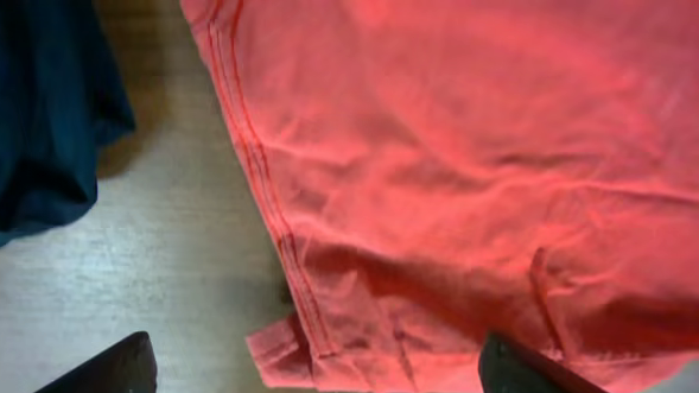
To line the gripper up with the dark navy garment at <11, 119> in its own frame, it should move 107 millimeters left and 44 millimeters up.
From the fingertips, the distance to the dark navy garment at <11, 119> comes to 132 millimeters.
